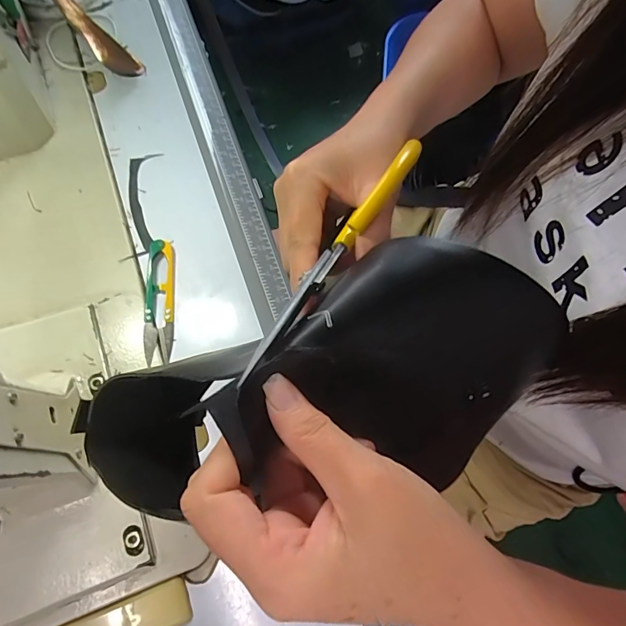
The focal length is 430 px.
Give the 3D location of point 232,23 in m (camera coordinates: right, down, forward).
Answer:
(-0.199, -0.717, 1.067)

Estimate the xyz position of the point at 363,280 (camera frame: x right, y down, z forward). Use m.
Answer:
(0.023, -0.014, 0.193)

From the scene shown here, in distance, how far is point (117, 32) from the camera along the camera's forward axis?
42.1cm

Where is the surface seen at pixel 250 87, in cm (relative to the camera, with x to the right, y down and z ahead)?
(-18.5, -66.0, 126.1)

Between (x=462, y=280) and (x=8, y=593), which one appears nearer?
(x=462, y=280)

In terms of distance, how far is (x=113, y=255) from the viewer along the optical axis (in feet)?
1.189

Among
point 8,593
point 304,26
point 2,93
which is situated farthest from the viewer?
point 304,26

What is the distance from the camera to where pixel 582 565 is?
1016 mm

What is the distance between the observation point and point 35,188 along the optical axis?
0.372 metres

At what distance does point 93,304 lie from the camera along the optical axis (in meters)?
0.345

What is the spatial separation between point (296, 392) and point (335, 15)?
1.355m

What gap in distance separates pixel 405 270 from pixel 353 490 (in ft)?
0.320

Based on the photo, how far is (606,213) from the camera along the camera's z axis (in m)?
0.235

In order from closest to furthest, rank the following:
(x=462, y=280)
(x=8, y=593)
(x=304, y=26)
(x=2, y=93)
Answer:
(x=462, y=280) < (x=8, y=593) < (x=2, y=93) < (x=304, y=26)

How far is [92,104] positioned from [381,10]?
1.127 m

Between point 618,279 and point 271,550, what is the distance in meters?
0.219

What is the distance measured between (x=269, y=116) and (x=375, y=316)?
49.75 inches

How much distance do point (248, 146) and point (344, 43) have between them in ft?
1.406

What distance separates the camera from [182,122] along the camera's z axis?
1.323ft

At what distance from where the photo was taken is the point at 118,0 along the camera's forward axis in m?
0.437

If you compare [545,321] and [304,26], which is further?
[304,26]

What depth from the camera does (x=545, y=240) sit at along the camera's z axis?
0.904ft

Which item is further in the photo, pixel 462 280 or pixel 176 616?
pixel 176 616
